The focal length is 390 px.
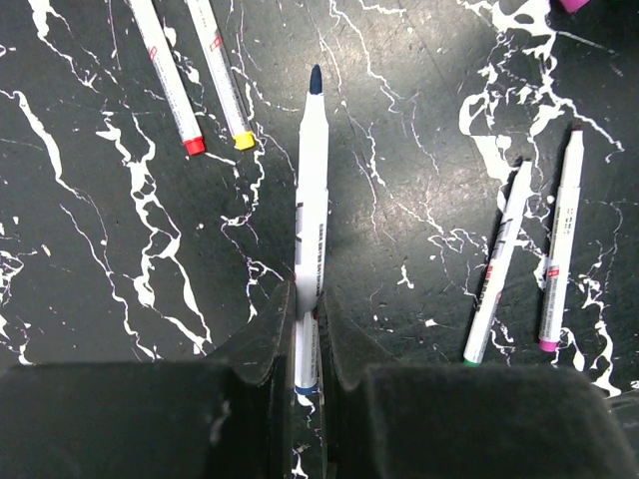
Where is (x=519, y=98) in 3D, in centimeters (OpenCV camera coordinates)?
(10.8, -7.5, 20.2)

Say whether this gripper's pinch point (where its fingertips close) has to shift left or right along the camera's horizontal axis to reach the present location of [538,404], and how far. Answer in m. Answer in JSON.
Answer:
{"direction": "right", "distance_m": 0.020}

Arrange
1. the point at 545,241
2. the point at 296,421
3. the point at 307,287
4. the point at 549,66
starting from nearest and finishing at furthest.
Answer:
the point at 296,421 < the point at 307,287 < the point at 549,66 < the point at 545,241

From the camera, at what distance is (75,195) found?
0.738ft

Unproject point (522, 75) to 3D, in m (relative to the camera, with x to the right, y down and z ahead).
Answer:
(0.108, -0.085, 0.199)

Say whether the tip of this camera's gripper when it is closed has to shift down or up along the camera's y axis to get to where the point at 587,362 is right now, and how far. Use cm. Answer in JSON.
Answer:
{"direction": "down", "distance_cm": 5.8}

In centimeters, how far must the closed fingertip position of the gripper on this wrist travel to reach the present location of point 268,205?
8.7

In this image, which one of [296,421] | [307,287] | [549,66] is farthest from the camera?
[549,66]

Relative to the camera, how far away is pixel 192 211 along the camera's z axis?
0.23 meters

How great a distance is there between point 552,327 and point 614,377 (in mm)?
67

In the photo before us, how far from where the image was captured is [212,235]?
0.23m

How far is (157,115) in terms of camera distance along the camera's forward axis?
0.691 feet

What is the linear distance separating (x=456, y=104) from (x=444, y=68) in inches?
0.75

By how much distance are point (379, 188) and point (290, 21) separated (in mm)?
97

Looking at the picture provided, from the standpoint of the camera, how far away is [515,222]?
0.698 ft

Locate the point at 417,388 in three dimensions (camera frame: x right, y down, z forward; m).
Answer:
(0.009, 0.012, 0.032)

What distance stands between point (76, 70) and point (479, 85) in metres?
0.21

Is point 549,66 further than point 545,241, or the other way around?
point 545,241

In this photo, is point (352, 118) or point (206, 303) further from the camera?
point (206, 303)

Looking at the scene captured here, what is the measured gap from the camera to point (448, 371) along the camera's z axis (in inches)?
1.32

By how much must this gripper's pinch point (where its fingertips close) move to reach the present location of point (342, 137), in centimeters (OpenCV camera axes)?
(1.8, -7.5, 6.2)

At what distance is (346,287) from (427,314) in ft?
0.17

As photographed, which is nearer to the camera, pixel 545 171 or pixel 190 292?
pixel 545 171

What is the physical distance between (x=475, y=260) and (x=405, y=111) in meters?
0.10

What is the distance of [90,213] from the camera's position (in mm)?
228

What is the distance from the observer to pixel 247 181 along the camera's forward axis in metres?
0.22

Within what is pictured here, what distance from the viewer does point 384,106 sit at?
205 mm
